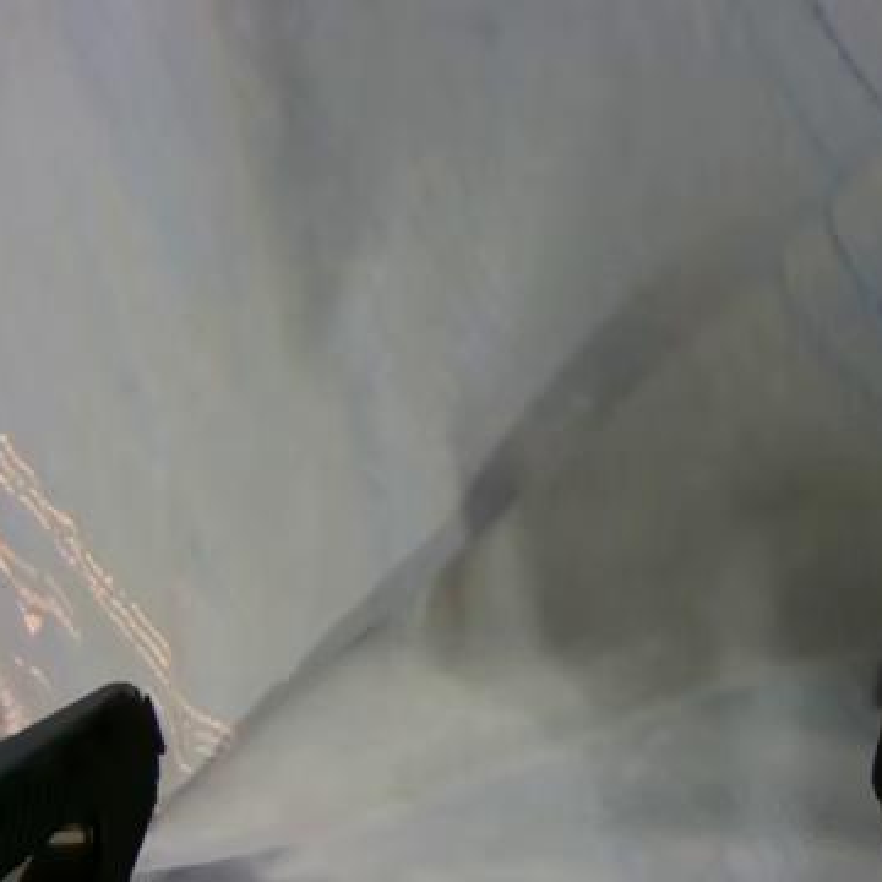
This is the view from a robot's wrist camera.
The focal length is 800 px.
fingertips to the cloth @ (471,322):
2 in
